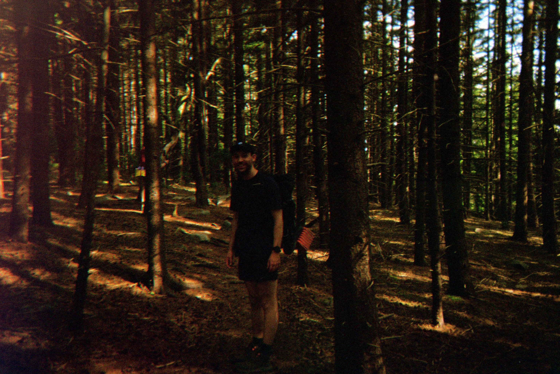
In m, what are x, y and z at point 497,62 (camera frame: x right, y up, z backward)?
(4.12, 2.36, -6.54)

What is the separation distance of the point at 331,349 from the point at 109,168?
14.0 metres

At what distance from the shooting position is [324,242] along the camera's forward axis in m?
10.2

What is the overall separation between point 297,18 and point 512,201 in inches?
1273

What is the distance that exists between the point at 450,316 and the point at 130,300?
5.69 meters

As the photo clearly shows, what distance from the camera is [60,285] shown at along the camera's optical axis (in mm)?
5844

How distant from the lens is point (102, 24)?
591cm

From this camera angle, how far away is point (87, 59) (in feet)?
31.4

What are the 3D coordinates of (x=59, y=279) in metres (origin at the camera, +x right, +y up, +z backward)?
(-3.92, -1.63, -6.13)

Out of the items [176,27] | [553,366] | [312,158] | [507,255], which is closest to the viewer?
[176,27]

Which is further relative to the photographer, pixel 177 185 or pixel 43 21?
pixel 177 185

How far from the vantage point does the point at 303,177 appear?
698 centimetres

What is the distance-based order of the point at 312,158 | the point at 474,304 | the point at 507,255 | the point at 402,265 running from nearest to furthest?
the point at 474,304 → the point at 312,158 → the point at 402,265 → the point at 507,255

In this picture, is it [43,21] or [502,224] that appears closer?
[43,21]

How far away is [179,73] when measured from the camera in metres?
12.3

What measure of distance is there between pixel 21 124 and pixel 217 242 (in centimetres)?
560

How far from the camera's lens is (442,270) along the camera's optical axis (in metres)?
10.2

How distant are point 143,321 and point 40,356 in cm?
130

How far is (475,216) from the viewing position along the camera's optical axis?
24391mm

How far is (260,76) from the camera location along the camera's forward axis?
9.72m

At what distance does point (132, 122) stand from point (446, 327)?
29264 millimetres

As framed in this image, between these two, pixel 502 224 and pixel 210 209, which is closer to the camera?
pixel 210 209

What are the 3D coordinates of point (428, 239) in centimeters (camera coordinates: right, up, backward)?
(246, -87, -571)
